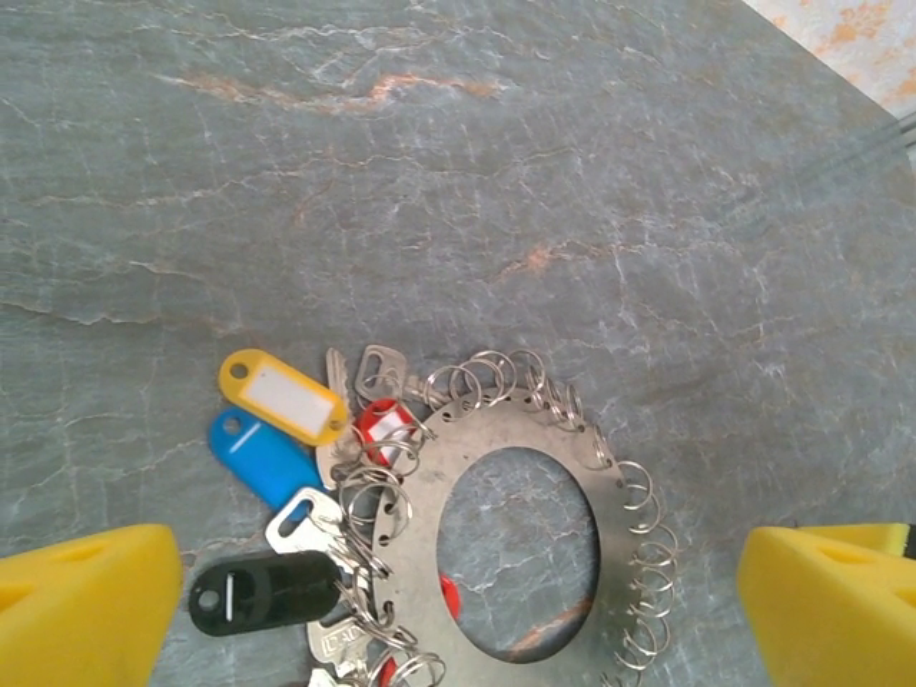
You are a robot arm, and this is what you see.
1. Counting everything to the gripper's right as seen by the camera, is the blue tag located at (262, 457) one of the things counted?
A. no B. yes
A
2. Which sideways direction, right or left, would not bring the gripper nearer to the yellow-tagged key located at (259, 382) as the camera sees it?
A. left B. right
B
